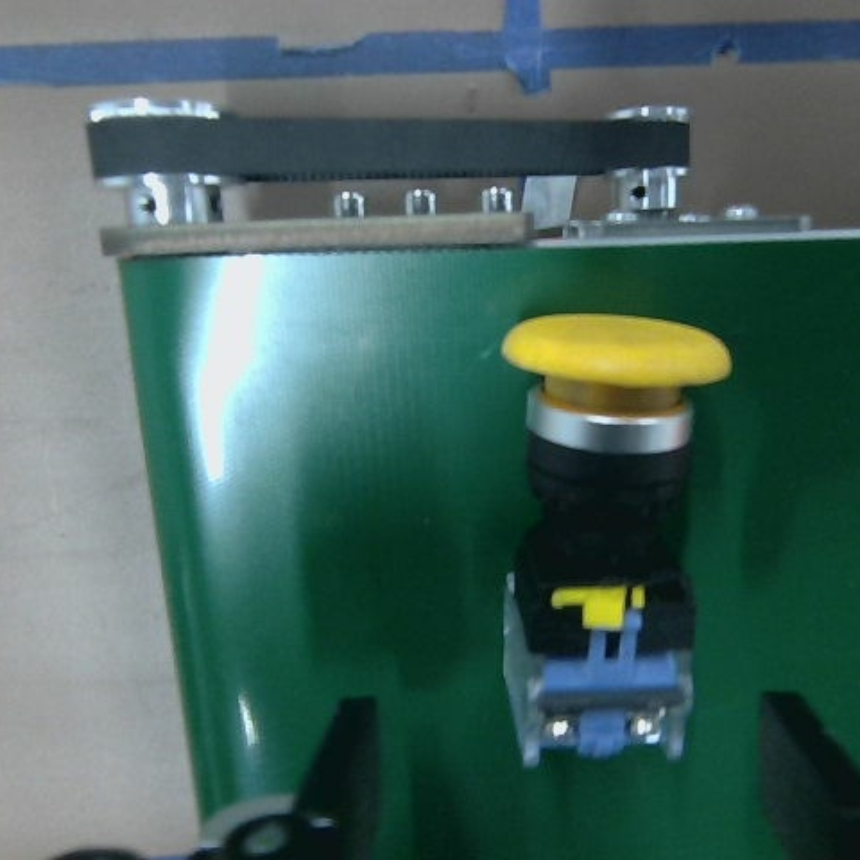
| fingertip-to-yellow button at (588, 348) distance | 7cm |
